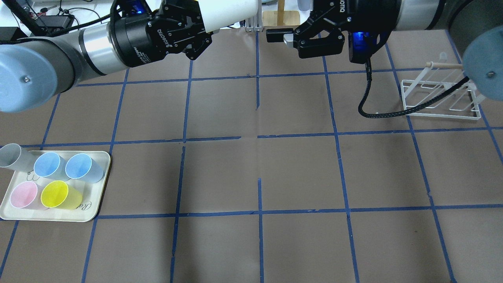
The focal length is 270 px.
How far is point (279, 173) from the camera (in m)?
0.830
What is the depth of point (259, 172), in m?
0.834
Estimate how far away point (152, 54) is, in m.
0.433
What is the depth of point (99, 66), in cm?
43.2
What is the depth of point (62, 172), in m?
0.797
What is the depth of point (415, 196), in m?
0.780
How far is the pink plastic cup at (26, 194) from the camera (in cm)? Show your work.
Edges: (26, 181), (26, 208)
Actual span ≈ 7.9 cm
Apparent span = 208 - 181 = 27 px
Depth = focal length * actual span / apparent span = 270 * 7.9 / 27 = 79.0 cm
